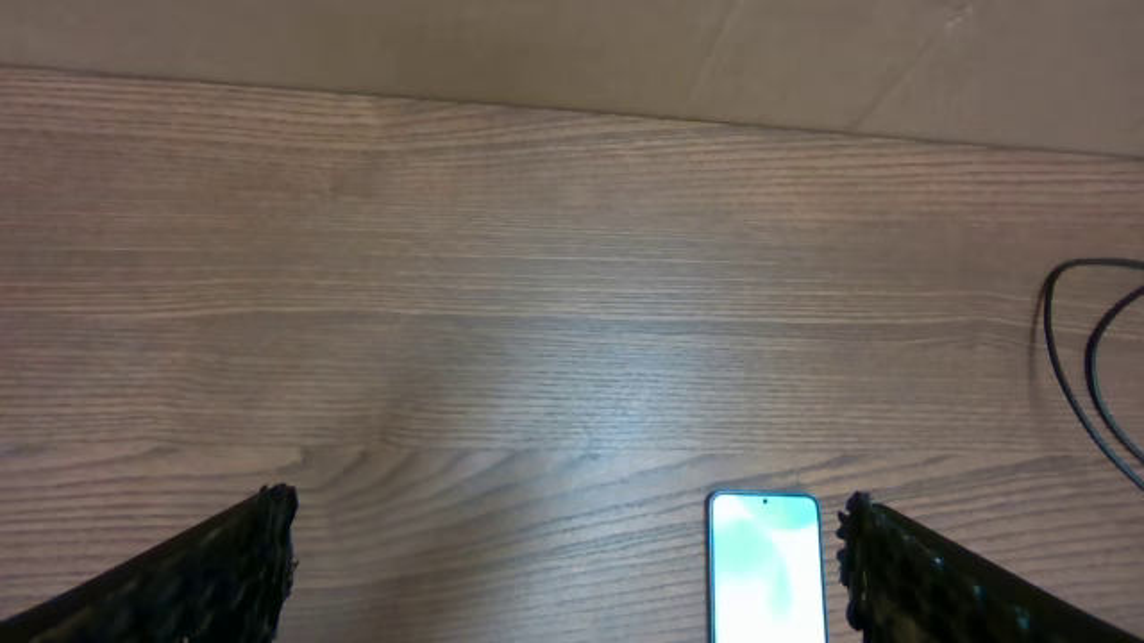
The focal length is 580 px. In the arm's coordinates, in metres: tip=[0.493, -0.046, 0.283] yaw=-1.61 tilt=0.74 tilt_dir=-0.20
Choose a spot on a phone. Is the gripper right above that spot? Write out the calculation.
Phone: pixel (764, 524)
Where the gripper would land: (505, 495)
Offset right in the picture ≈ 0.168 m
Offset up in the picture ≈ -0.016 m
Picture right, in the arm's axes = (cos(yaw), sin(yaw)) = (cos(-1.61), sin(-1.61)) = (-0.039, -0.999)
Picture up, in the arm's axes = (-sin(yaw), cos(yaw)) = (0.999, -0.039)
Move = offset right * picture right + offset up * picture up = 0.168 * (-0.039, -0.999) + (-0.016) * (0.999, -0.039) = (-0.023, -0.167) m
New position = tip + move = (0.493, -0.046) + (-0.023, -0.167) = (0.470, -0.213) m
Distance to move = sqrt((-0.023)^2 + (-0.167)^2) = 0.169 m
Lined up (within 0.02 m)? 0.169 >= 0.02, so no
